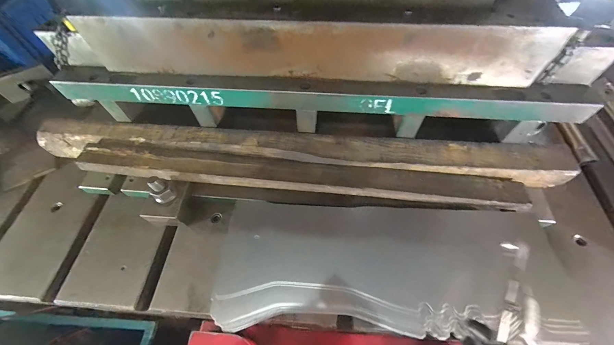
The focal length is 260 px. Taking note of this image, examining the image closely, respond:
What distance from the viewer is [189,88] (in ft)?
1.712

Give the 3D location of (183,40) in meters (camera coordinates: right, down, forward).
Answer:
(-0.257, -0.275, 0.545)

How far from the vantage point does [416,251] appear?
53.3 cm

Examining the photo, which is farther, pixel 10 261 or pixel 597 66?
pixel 10 261

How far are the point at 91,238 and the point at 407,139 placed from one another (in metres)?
0.741

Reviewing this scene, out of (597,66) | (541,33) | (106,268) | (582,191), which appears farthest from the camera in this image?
(582,191)

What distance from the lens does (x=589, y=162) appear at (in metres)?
0.652

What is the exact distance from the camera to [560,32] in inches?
15.86

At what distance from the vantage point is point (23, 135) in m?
0.688

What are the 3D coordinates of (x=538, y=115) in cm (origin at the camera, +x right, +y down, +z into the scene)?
(43.3, -10.7, 49.0)

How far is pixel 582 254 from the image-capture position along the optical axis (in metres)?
0.564

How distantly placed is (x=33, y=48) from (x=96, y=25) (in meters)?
0.429

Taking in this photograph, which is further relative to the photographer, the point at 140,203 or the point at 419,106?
the point at 140,203

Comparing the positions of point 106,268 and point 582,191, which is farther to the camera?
point 582,191

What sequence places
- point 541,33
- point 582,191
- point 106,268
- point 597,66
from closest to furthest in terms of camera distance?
point 541,33
point 597,66
point 106,268
point 582,191

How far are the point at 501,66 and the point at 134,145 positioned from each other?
770 millimetres

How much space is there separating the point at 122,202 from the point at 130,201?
23 mm

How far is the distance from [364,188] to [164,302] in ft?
1.514

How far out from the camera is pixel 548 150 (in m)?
0.548

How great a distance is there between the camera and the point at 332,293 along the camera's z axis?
456 millimetres

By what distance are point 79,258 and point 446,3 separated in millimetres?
858

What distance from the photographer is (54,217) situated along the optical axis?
61.5 cm

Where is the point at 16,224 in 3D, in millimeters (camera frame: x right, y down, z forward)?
(-665, 119, 600)
